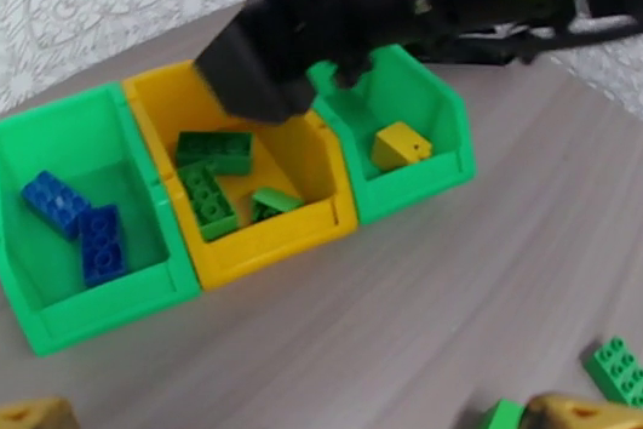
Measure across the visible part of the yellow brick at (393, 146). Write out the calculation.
True span ≈ 4.8 cm
Opposite edges: (370, 153), (424, 137)
Apparent span = √((424 - 370)² + (153 - 137)²) = 56 px
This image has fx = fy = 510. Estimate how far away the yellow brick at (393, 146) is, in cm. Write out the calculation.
Distance from the camera = focal length × true span / apparent span = 510 × 4.8 / 56 = 43.7 cm
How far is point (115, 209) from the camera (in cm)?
36.7
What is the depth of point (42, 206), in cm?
36.9
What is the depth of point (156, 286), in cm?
31.1
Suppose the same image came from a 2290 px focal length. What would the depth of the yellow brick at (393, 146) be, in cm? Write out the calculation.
Distance from the camera = focal length × true span / apparent span = 2290 × 4.8 / 56 = 196.3 cm
